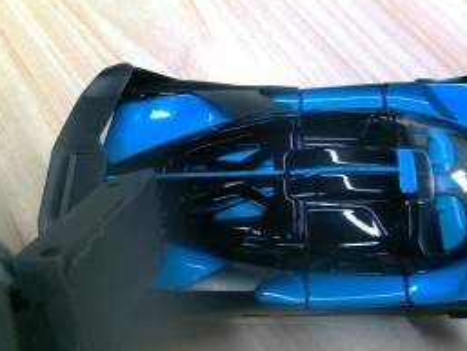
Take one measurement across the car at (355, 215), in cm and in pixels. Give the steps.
True span ≈ 6.2 cm
Endpoints: (354, 307), (358, 85)
Span in the image = √((358 - 354)² + (307 - 85)²) = 222 px
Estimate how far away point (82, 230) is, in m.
0.06
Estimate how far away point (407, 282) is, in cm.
9.6
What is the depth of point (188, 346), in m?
0.11
